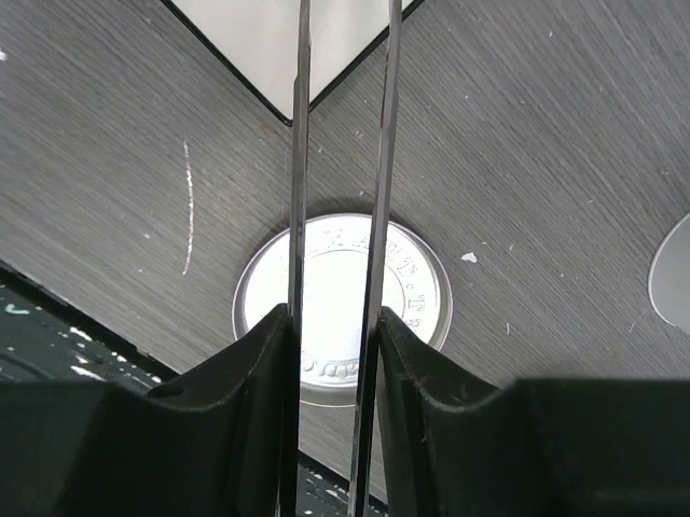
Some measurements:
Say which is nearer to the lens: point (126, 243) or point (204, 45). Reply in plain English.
Point (204, 45) sits closer.
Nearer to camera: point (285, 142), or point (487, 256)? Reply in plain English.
Point (285, 142) is closer to the camera.
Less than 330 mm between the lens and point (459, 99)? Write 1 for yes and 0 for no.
1
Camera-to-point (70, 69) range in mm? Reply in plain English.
Estimated at 210 mm.
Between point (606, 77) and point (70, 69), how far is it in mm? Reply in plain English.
Roughly 286 mm.
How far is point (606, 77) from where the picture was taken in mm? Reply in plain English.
That's 235 mm.
